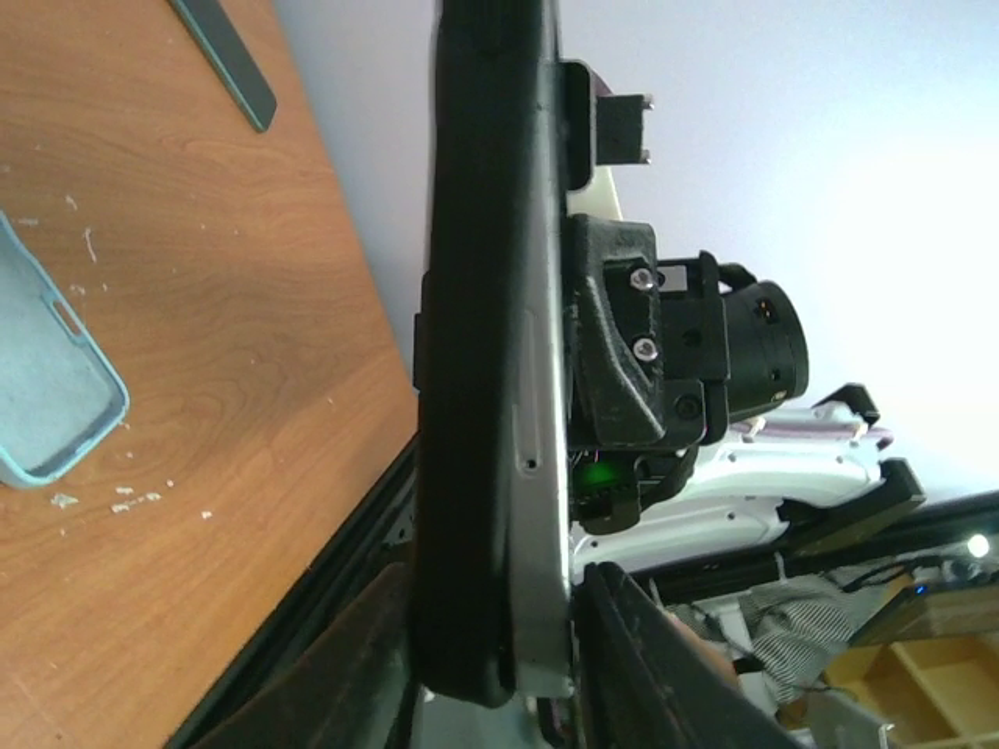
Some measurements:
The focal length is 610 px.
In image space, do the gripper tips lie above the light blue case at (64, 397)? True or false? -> False.
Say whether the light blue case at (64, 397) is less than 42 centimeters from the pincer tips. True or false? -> True.
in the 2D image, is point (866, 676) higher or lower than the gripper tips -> Lower.
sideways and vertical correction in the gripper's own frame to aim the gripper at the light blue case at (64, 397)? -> 20.7 centimeters to the left, 5.7 centimeters down.
